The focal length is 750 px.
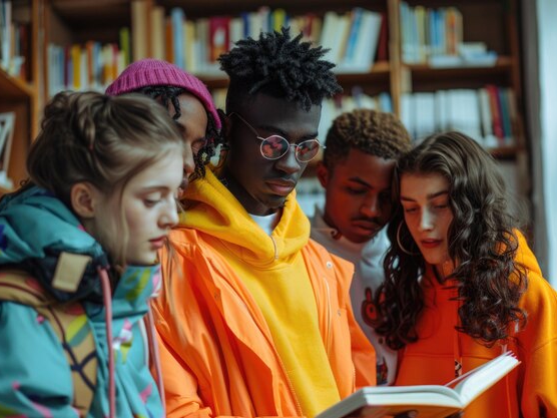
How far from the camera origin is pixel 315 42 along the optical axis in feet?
11.2

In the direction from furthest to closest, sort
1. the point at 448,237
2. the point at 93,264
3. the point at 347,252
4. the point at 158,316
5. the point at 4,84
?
the point at 4,84
the point at 347,252
the point at 448,237
the point at 158,316
the point at 93,264

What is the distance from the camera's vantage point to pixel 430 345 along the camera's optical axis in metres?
1.72

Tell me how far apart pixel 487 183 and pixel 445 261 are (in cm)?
20

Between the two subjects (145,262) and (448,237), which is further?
(448,237)

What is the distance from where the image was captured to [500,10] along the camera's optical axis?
3.62 meters

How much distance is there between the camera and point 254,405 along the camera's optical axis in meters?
1.38

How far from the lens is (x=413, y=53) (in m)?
3.42

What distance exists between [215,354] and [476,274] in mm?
600

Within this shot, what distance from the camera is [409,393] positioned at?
42.3 inches

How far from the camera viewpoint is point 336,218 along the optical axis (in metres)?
2.07

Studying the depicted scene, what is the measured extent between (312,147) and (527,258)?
1.85 ft

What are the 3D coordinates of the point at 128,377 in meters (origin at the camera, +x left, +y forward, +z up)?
(0.22, 1.08, -0.24)

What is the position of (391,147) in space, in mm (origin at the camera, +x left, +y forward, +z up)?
(-295, 1956, 160)

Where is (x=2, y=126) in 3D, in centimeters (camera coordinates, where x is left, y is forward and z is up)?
(122, 328, 36)

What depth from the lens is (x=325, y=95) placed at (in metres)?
1.53

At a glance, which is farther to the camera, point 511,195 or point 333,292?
point 511,195

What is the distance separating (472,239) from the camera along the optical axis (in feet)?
5.34

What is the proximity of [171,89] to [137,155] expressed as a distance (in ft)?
1.31

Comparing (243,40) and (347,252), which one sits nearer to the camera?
(243,40)

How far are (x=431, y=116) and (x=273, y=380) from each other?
2290 millimetres

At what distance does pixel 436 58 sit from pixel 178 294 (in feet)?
7.81

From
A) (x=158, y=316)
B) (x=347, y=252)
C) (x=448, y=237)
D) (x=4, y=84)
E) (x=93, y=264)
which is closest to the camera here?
(x=93, y=264)
